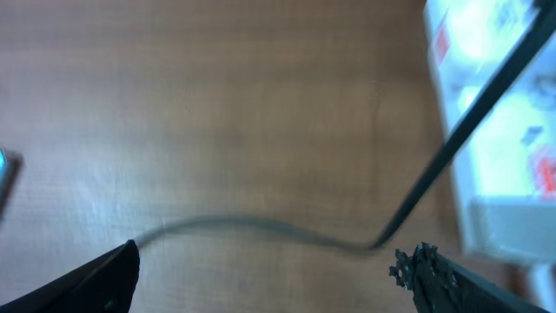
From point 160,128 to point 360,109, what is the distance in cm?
15.5

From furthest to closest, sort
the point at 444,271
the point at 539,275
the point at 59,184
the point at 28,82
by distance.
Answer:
the point at 28,82 → the point at 59,184 → the point at 539,275 → the point at 444,271

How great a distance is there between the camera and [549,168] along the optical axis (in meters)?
0.158

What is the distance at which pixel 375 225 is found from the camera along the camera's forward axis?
180 mm

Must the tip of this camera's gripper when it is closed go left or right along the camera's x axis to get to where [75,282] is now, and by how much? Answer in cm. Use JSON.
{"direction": "left", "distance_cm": 4.8}

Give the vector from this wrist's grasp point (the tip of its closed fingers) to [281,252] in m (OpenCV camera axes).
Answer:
(0.004, 0.027, 0.085)

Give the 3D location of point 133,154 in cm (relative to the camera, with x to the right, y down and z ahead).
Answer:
(-10.8, -0.1, 21.5)

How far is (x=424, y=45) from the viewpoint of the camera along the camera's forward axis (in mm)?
222

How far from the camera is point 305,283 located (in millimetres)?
172

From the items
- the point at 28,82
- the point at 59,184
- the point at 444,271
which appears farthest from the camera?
the point at 28,82

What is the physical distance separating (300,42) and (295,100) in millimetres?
56

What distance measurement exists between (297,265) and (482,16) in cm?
18.0

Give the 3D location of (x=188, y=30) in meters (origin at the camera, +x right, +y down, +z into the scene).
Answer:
(-0.078, -0.112, 0.252)

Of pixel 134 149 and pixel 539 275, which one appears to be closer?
pixel 539 275

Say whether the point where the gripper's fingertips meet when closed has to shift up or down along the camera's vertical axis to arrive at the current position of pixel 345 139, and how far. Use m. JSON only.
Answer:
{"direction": "up", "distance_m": 0.046}

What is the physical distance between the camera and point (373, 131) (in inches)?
7.93

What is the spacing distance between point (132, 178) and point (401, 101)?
0.207 meters

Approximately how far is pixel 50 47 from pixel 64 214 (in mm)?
167

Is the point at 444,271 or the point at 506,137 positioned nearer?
the point at 444,271

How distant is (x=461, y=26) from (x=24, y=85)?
0.342m

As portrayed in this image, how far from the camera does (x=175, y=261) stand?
184mm

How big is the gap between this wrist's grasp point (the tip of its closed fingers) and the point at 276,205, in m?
0.095

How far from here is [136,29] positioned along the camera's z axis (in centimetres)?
25.9

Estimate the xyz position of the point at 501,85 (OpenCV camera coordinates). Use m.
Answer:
(0.136, -0.042, 0.167)

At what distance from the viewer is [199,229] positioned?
0.190m

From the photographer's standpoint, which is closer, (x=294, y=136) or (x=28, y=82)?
(x=294, y=136)

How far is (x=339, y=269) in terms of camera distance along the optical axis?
173 millimetres
